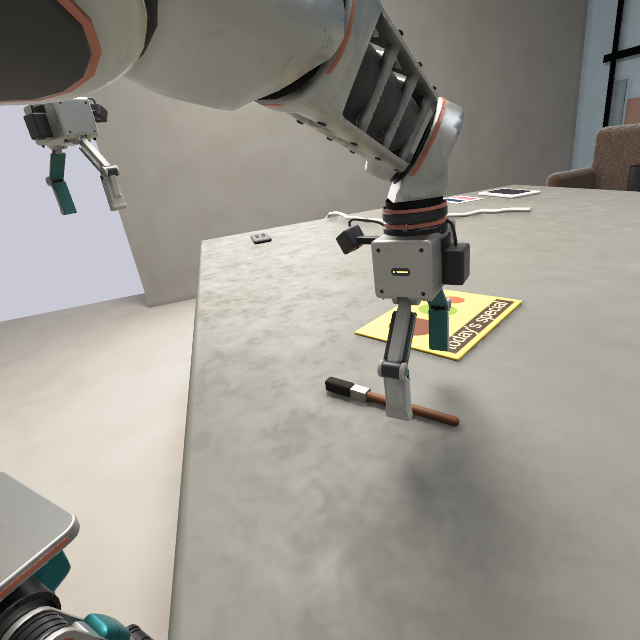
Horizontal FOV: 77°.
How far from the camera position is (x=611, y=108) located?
3549 millimetres

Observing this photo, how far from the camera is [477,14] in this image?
11.014 ft

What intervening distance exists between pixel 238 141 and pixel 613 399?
3306mm

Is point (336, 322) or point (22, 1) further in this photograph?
point (336, 322)

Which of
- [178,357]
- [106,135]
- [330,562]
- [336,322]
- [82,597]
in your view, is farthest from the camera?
[106,135]

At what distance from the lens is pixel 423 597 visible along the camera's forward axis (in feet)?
0.980

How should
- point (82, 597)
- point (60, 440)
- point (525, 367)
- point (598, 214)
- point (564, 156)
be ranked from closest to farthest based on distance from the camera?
point (525, 367) < point (82, 597) < point (598, 214) < point (60, 440) < point (564, 156)

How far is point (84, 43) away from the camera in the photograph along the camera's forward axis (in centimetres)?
11.0

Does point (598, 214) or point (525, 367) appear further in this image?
point (598, 214)

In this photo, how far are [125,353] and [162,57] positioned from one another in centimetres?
281.8

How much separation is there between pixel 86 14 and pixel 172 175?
3452mm

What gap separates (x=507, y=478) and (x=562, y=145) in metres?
4.619

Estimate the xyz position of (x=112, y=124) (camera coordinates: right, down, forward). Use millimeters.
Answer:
(-1537, -1448, 2976)

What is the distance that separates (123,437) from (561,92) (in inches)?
180.42

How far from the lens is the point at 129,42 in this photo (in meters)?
0.120

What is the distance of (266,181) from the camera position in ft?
11.114

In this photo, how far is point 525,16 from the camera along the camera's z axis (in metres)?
3.461

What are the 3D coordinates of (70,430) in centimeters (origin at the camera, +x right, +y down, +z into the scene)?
(-118.3, 52.4, 190.5)

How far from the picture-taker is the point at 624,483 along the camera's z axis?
1.200 feet

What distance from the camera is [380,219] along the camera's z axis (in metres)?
1.669

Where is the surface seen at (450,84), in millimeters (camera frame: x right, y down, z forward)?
(1136, -2051, 3498)

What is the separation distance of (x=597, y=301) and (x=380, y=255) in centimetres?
55.2

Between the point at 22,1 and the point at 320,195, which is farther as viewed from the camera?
the point at 320,195
